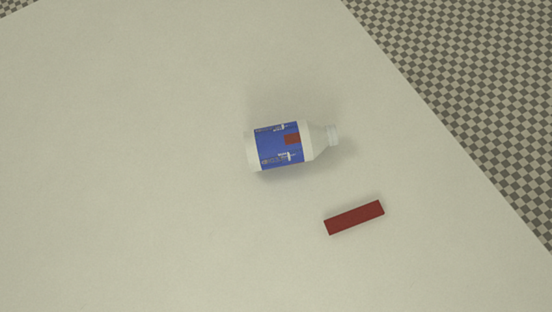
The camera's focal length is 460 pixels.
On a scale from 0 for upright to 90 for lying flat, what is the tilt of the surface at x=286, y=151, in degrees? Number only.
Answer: 48
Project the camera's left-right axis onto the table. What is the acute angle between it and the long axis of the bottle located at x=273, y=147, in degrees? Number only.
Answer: 10
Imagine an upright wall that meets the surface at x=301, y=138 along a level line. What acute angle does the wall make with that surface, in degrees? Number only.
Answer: 72
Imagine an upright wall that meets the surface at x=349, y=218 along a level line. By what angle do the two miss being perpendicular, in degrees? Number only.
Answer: 0
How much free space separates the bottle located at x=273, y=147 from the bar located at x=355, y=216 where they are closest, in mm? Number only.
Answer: 82
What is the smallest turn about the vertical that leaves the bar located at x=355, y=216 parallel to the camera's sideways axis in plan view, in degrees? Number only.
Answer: 20
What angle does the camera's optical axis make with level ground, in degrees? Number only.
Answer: 67
